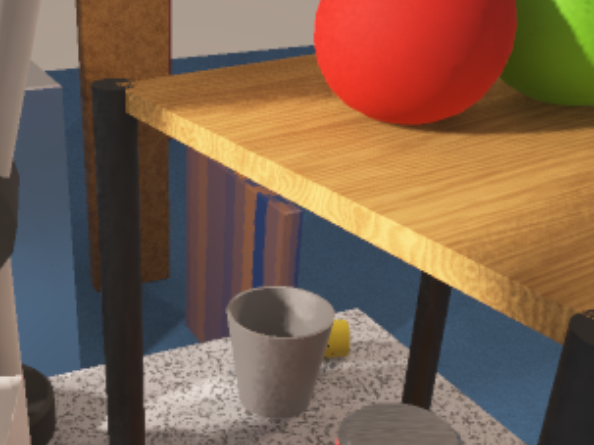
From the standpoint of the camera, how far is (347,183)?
29.3 centimetres

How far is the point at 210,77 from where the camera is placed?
16.14 inches

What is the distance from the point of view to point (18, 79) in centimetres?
52.5

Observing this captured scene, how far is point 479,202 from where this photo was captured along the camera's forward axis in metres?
0.283

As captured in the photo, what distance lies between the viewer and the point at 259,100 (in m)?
0.378

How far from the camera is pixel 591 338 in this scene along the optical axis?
8.22 inches

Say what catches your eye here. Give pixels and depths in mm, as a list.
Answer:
- cup (279, 361): 651 mm

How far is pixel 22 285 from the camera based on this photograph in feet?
5.727

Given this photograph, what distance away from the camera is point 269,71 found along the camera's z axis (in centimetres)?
42.4
